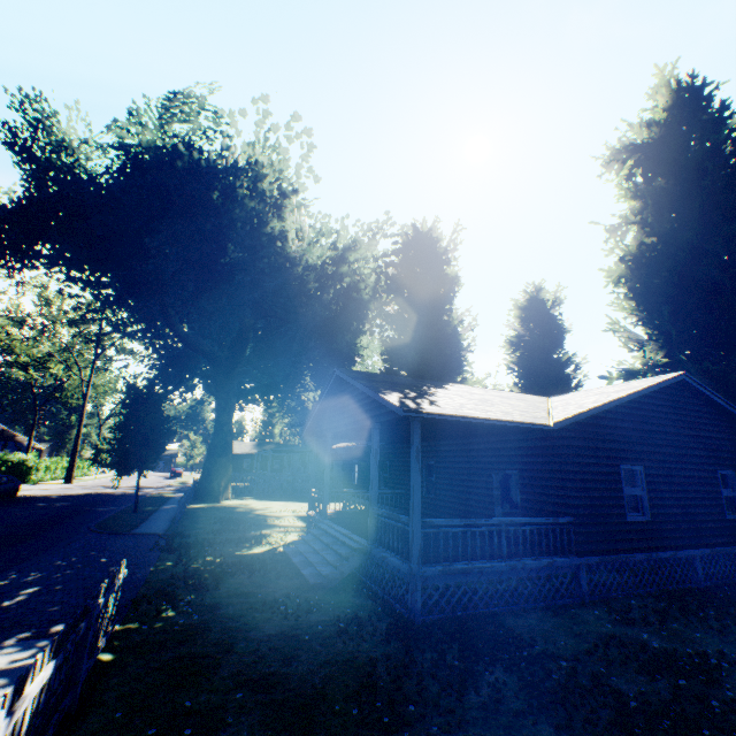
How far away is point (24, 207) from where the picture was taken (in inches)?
902

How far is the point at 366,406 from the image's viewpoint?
472 inches

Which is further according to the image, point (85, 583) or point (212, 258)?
point (212, 258)

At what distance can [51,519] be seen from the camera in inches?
731

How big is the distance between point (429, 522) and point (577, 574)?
4.75 metres

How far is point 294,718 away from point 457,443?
1174cm

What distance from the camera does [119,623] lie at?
7.27 m

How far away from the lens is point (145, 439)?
2109 cm

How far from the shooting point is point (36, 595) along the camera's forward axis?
8.42 metres

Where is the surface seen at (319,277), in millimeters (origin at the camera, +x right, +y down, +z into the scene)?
(-3327, -6144, 25047)

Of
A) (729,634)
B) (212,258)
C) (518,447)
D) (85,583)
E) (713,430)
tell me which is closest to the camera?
(729,634)

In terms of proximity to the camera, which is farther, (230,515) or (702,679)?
(230,515)

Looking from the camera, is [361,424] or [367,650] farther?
[361,424]

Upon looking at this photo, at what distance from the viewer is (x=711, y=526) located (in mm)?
12188

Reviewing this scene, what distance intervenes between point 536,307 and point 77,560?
1144 inches

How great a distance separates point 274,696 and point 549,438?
944cm

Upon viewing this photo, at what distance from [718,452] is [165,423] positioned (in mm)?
26469

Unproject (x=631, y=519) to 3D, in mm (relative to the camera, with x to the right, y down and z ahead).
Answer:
(7799, 4469, 10875)

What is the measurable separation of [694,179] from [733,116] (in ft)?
15.0

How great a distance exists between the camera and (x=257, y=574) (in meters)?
10.9

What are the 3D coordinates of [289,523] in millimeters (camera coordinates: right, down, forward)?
(-4298, 8502, 20078)

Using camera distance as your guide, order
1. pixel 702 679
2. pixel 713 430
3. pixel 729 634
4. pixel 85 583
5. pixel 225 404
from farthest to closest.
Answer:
pixel 225 404, pixel 713 430, pixel 85 583, pixel 729 634, pixel 702 679

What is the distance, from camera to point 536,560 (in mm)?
9305
